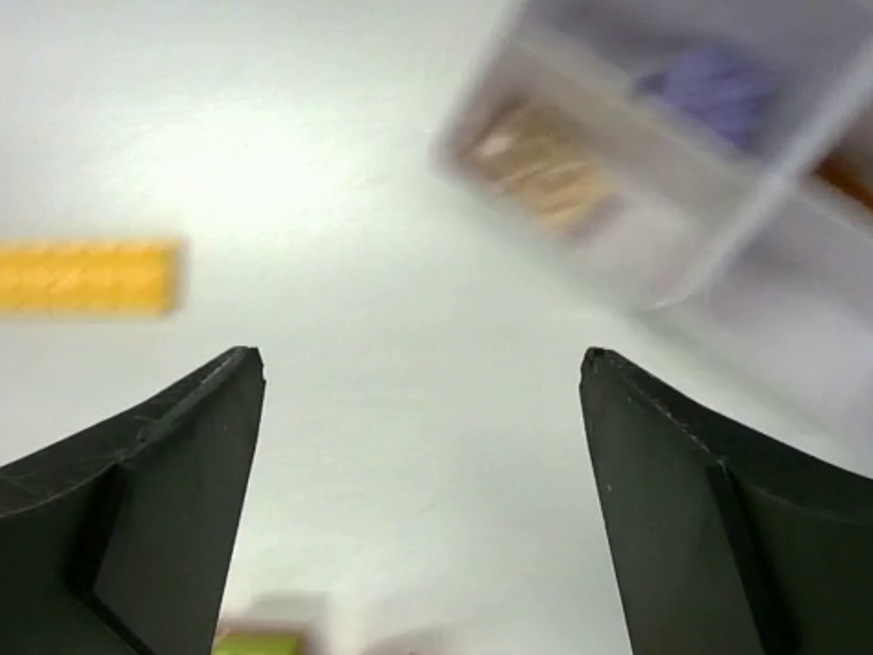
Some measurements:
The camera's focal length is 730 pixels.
- As the wrist camera sees it, which direction, right or left, brings the gripper toward contact with the lavender brick at (x=715, y=81)?
- Right.
- To centre the lavender brick at (x=715, y=81) in a zoomed-in view, which direction should the image itself be dragged, right or left?
- Left.
